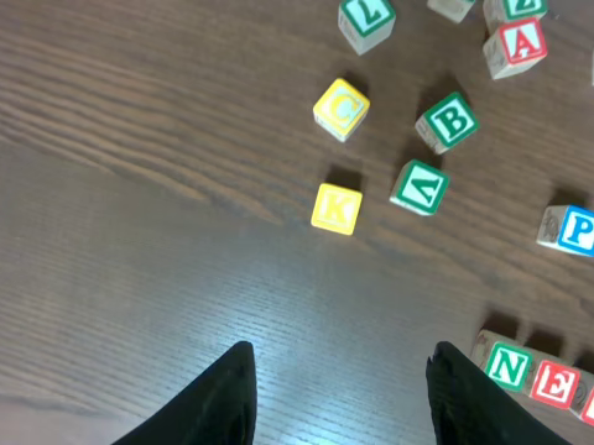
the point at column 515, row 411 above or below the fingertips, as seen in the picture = below
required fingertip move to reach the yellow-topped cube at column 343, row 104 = 0.3 cm to the right, 2.3 cm up, 21.6 cm forward
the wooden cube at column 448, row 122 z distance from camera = 28.1 cm
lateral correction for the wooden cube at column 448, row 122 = right
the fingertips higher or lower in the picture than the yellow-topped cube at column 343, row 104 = lower
